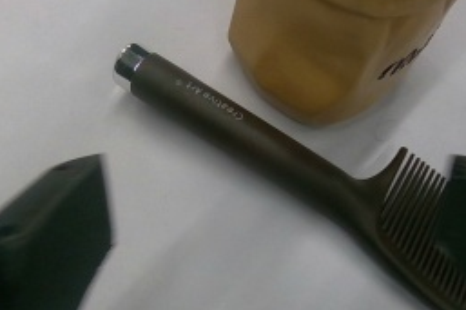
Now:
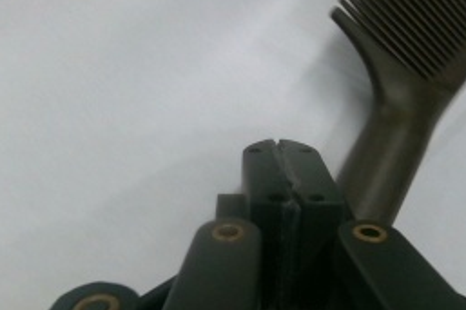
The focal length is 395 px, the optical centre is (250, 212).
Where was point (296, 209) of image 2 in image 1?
moved
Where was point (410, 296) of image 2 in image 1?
on the gripper
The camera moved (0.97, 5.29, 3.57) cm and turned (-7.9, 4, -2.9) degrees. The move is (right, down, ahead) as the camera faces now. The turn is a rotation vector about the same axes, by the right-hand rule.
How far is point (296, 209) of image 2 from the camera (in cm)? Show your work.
In image 1: it moved, so can't triangulate
Estimated depth ≈ 8.2 cm
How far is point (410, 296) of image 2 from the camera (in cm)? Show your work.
In image 1: it moves with the camera, so can't triangulate
Estimated depth ≈ 6.3 cm
